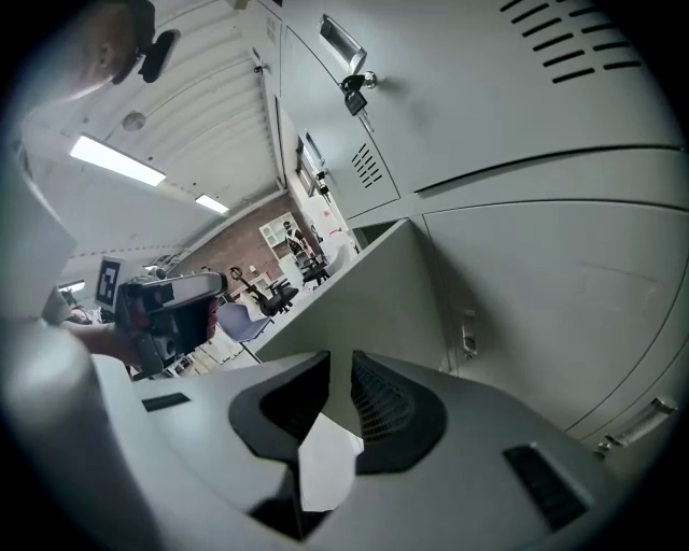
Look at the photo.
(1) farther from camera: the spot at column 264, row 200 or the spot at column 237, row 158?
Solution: the spot at column 264, row 200
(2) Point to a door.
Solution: column 366, row 301
